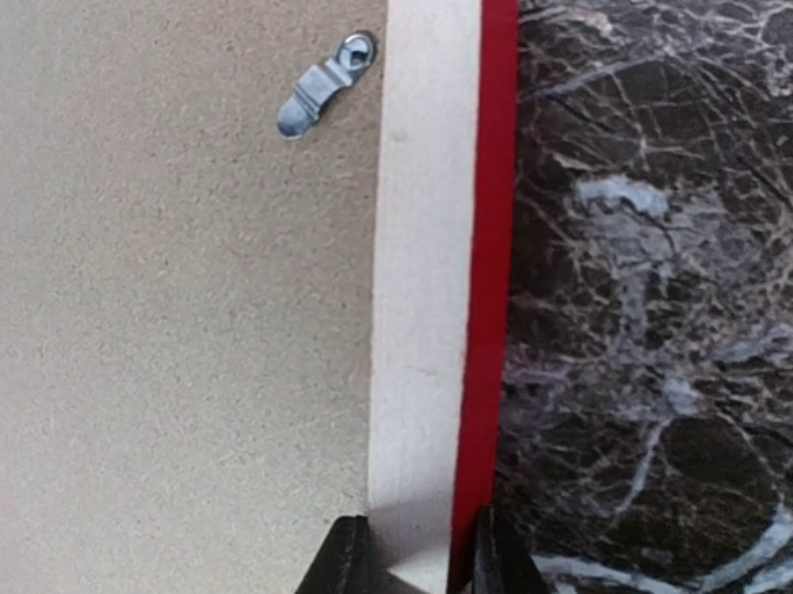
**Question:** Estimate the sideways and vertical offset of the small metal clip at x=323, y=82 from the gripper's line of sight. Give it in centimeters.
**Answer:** 1.8 cm left and 7.4 cm up in the end effector's frame.

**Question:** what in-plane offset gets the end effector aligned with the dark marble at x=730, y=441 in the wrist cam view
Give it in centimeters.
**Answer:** 5.2 cm right and 2.4 cm up should do it.

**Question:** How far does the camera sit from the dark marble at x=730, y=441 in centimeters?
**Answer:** Its depth is about 8.0 cm.

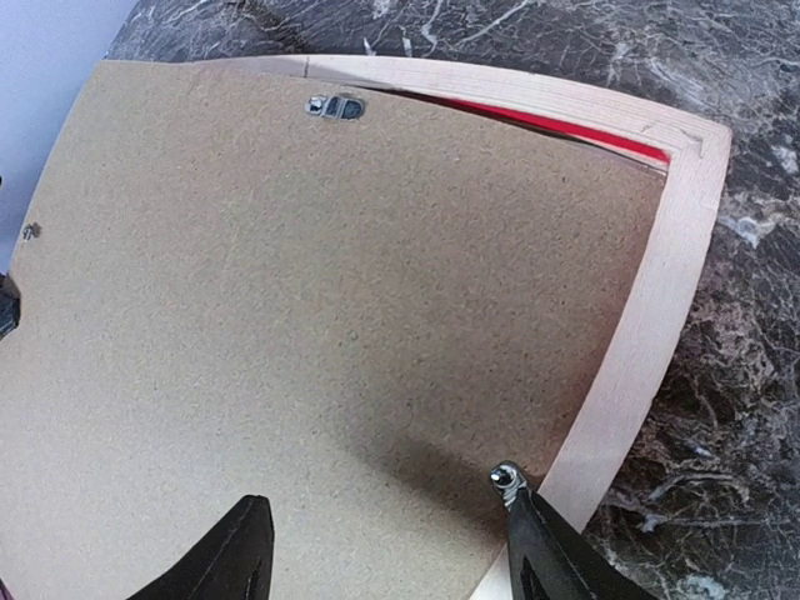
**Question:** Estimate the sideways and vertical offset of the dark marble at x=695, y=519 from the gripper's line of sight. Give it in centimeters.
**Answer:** 8.7 cm right and 0.8 cm down in the end effector's frame.

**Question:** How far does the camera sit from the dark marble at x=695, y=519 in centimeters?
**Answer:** Its depth is about 9.0 cm.

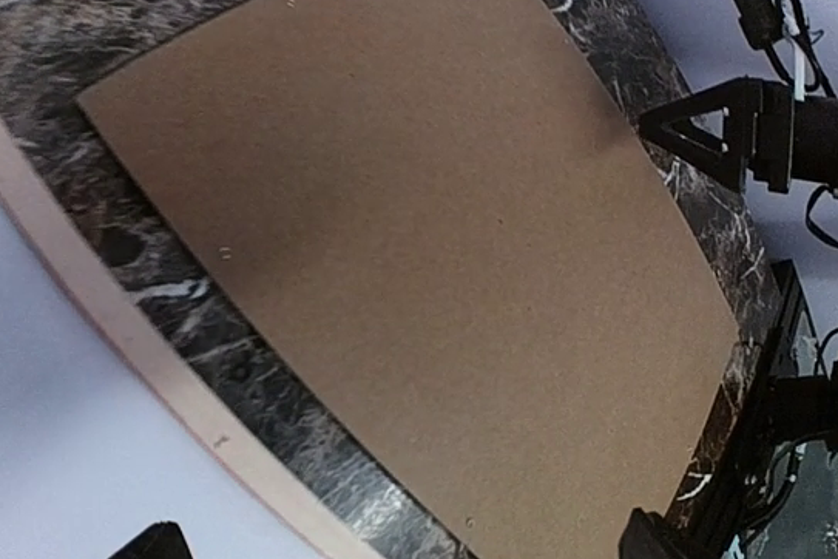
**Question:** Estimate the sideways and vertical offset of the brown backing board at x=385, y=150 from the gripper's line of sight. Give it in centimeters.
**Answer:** 0.8 cm left and 4.0 cm up in the end effector's frame.

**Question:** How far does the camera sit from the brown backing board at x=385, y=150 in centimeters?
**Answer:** Its depth is about 25.0 cm.

